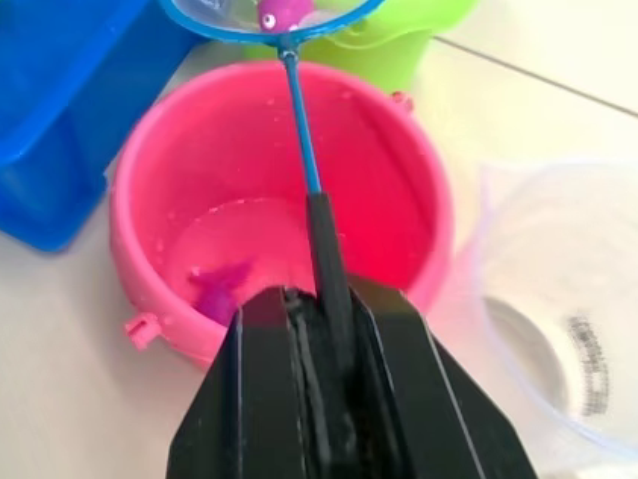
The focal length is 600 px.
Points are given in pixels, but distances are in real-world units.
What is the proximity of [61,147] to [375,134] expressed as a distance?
0.401ft

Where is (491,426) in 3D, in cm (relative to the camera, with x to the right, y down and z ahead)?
(1.8, 1.9, 6.2)

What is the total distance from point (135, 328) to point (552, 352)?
189 mm

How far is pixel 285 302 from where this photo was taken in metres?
0.082

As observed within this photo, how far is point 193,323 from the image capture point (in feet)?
0.578

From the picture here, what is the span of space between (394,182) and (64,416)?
0.169 m

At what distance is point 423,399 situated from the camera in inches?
2.46

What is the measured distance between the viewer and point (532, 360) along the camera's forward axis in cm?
27.5

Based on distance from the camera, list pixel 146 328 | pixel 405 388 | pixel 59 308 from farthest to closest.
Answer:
pixel 59 308 > pixel 146 328 > pixel 405 388

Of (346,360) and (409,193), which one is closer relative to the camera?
(346,360)

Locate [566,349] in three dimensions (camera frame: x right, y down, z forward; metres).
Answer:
(0.112, 0.050, 0.279)

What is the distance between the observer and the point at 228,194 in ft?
0.864

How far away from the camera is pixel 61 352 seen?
10.02 inches

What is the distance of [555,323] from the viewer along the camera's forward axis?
0.283m

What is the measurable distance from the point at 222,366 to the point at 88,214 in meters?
0.226

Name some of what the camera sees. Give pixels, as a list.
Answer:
- clear cup (626, 323)

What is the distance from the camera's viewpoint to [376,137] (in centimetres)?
22.7

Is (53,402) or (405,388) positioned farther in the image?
(53,402)
